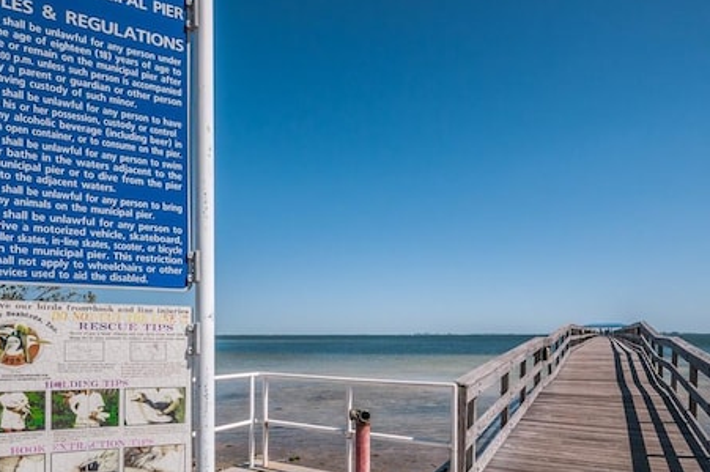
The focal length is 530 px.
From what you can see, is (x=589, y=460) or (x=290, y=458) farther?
(x=290, y=458)

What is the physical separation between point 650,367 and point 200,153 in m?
17.0

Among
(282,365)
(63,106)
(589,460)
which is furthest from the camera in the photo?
(282,365)

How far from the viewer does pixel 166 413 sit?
2806 millimetres

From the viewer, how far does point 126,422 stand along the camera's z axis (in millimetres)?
2724

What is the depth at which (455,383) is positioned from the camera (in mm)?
5044

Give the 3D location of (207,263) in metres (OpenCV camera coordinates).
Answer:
(-0.80, 0.16, 2.97)

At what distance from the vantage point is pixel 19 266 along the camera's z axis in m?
2.54

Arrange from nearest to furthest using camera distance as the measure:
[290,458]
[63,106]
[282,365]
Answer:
[63,106] < [290,458] < [282,365]

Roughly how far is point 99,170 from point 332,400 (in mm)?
17609

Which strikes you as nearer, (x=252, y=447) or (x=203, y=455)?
(x=203, y=455)

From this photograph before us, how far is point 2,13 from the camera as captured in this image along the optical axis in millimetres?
2645

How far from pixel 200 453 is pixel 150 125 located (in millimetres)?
1766

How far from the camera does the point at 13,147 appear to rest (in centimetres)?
260

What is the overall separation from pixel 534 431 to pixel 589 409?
2.18m

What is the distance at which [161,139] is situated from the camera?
2.93 metres

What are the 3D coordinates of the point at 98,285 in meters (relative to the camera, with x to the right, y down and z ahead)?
(-1.25, 0.25, 2.68)

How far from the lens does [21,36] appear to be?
268 centimetres

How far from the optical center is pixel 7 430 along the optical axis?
2526 millimetres

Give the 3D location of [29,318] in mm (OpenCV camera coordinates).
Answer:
(-1540, 399, 2603)

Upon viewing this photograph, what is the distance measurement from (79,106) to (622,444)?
739cm

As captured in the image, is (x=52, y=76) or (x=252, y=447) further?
(x=252, y=447)

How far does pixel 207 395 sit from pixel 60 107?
1606 millimetres
